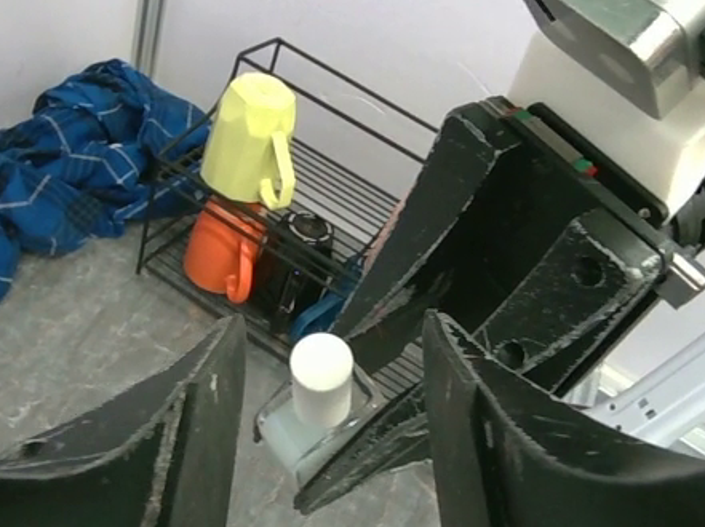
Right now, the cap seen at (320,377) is 1.3 centimeters from the gripper tips.
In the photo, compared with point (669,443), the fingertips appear higher.
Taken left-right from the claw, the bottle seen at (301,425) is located 1.0 centimeters left.
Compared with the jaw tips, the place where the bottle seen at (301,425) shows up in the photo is lower.
